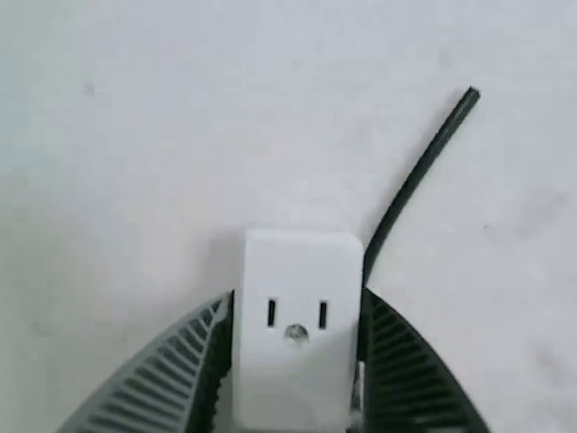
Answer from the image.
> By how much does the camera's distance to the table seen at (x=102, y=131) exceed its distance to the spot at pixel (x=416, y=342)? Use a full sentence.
Measured from the camera, the table seen at (x=102, y=131) sits behind the spot at pixel (x=416, y=342) by 1.1 inches.
